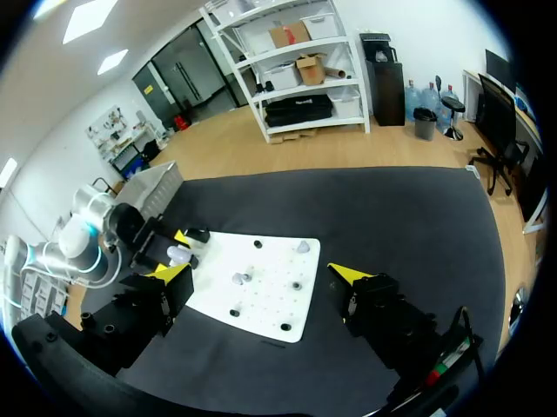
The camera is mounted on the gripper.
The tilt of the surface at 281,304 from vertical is 89°.
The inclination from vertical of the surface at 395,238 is 90°.
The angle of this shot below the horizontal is 47°.
